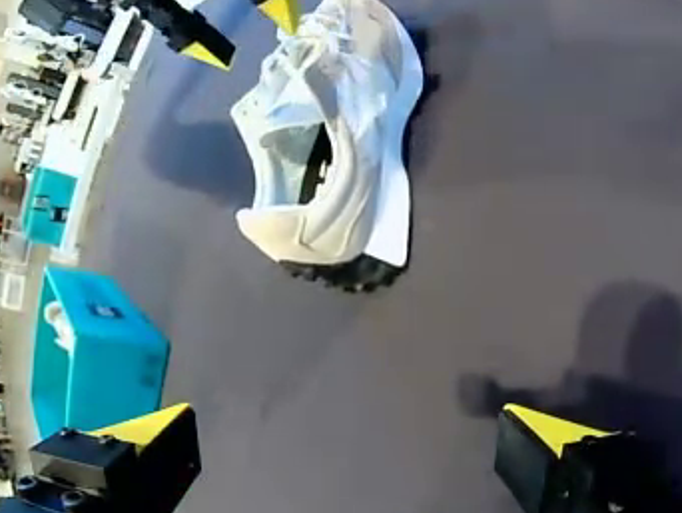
Given the point at column 665, row 432 and the sneaker at column 336, row 146, return the one farther from the camera.
Answer:
The sneaker at column 336, row 146.
What is the direct line distance between the sneaker at column 336, row 146 and the point at column 589, row 34 in inches?
Answer:
8.4 inches.
Depth estimate for the point at column 256, row 216, please. Report lengths in inches.
Answer:
10.7 inches.
